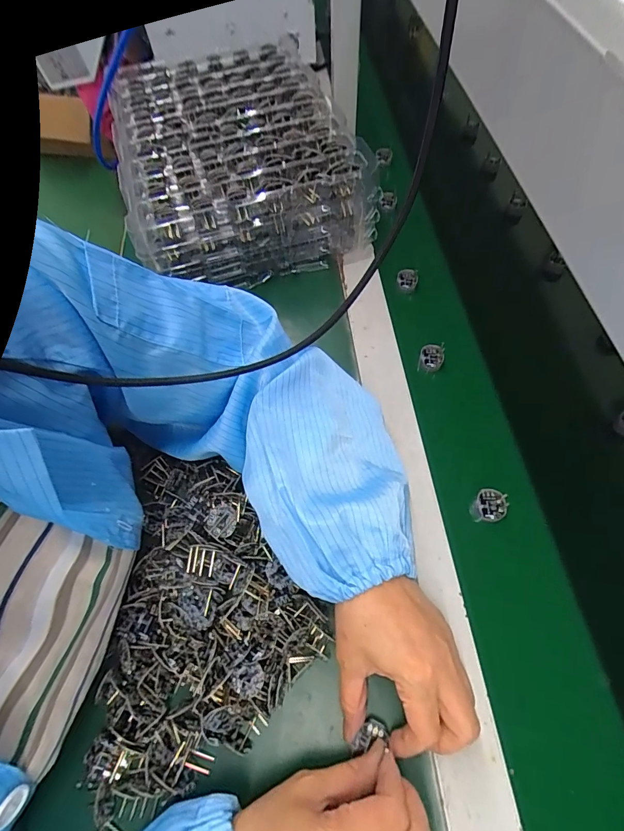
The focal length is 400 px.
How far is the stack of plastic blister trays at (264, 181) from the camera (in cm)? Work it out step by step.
Edge pixels: (116, 156), (386, 157)
Actual span ~ 38.3 cm
Span in pixels = sqrt((386 - 116)**2 + (157 - 156)**2) = 270 px
Depth = focal length * actual span / span in pixels = 400 * 38.3 / 270 = 56.7 cm
